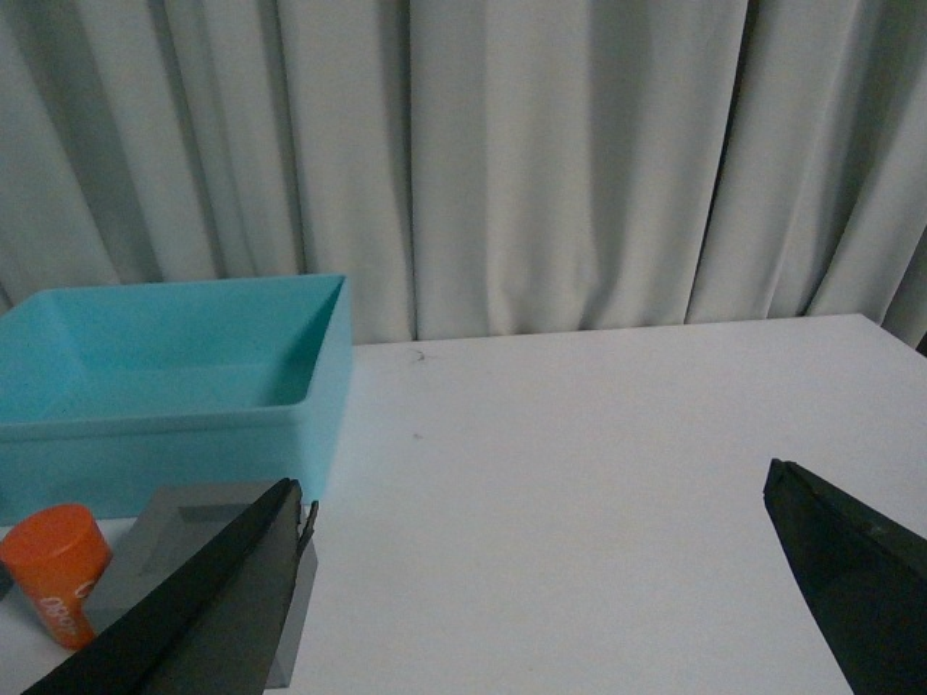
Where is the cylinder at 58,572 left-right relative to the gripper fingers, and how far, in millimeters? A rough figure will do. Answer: Left 235 millimeters.
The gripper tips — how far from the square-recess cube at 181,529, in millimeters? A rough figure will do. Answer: 316 millimeters.
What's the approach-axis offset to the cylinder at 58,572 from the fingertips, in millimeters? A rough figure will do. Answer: 139 millimeters.
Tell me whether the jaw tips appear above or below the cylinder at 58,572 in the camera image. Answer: Above.
